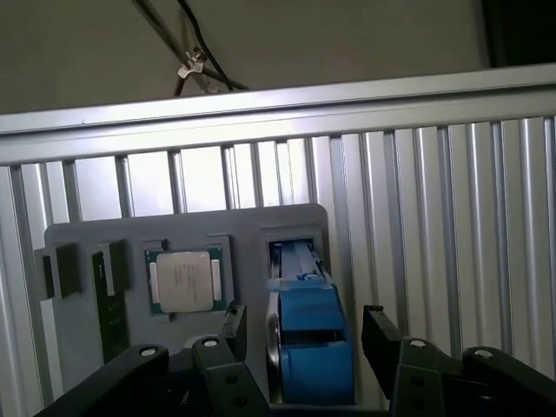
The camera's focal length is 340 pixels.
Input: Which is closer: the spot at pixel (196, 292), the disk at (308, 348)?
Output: the disk at (308, 348)
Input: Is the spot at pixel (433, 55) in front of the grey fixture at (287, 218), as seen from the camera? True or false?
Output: false
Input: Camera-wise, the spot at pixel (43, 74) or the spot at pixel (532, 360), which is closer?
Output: the spot at pixel (532, 360)
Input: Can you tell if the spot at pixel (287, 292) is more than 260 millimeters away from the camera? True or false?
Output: false
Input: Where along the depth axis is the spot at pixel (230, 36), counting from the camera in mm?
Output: 940 millimeters
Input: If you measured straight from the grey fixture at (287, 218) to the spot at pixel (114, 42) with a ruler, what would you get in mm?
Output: 1042 millimeters
